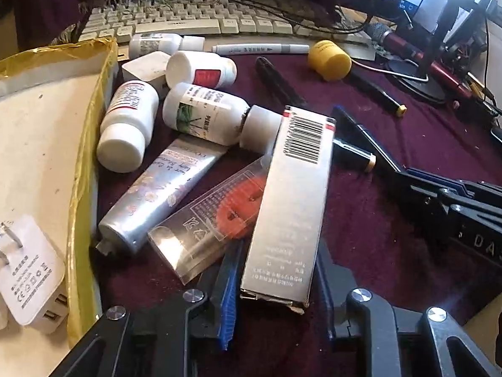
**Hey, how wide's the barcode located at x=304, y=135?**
0.6 inches

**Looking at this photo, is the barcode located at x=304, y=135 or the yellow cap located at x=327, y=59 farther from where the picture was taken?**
The yellow cap

